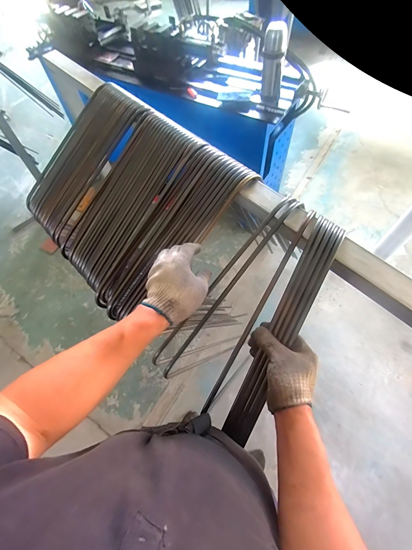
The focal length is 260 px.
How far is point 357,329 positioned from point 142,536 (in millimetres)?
1748

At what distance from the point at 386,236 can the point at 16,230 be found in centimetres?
262.4

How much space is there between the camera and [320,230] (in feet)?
1.482

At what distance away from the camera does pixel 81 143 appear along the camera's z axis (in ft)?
2.387

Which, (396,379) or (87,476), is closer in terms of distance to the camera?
(87,476)

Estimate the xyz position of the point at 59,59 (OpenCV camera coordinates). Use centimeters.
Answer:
(-47.5, -69.9, 85.1)

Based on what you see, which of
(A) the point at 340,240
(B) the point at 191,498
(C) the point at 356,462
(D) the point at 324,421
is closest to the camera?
(B) the point at 191,498

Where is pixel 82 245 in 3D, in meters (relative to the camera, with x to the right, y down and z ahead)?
(-0.319, -0.076, 0.678)

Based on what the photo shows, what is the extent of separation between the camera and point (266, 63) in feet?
3.743

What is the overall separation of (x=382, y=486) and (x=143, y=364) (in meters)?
1.329

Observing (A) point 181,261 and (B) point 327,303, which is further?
(B) point 327,303

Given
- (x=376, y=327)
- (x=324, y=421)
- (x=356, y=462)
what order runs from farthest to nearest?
(x=376, y=327) → (x=324, y=421) → (x=356, y=462)

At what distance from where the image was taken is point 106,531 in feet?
0.601

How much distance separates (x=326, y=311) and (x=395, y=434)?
722 millimetres

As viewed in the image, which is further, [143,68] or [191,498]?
[143,68]

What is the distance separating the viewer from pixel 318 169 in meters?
2.207

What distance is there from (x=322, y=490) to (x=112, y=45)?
2.225 meters

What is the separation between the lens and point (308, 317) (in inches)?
68.36

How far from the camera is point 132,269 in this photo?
0.591 metres

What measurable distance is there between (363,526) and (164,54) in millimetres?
2425

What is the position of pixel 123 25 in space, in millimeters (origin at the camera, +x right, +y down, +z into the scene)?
(-527, -1581, 1666)

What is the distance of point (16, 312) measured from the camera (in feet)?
5.586

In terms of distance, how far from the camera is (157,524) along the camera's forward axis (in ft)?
0.662
